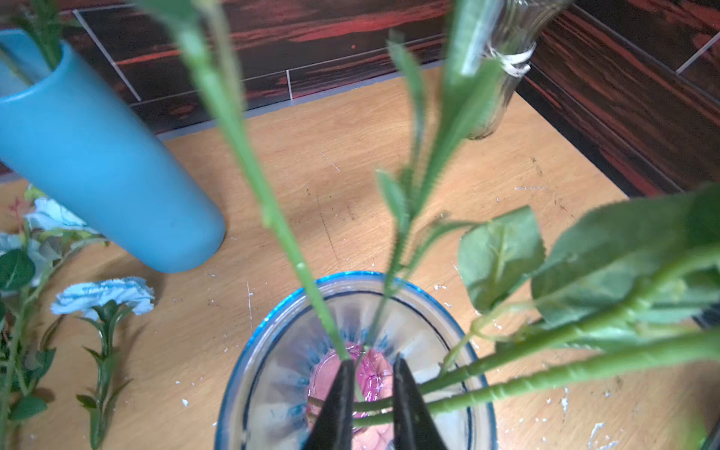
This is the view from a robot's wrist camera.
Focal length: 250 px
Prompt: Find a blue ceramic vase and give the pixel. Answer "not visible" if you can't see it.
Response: (98, 163)

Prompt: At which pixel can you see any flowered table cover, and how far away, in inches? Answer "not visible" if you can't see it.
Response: not visible

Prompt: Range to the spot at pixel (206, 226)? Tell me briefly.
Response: It's roughly 11.3 in from the lens.

